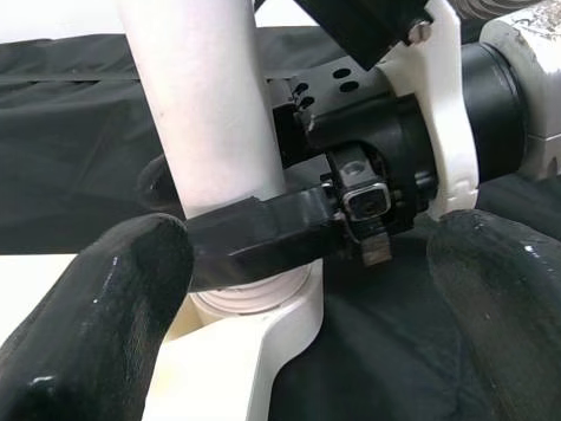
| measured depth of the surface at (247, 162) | 0.156 metres |
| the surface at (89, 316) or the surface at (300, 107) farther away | the surface at (300, 107) |
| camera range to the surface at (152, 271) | 0.082 metres |
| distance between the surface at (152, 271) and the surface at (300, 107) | 0.091 metres |
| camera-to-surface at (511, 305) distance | 0.073 metres |
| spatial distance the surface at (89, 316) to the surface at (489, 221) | 0.067 metres |
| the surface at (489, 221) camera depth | 0.086 metres |
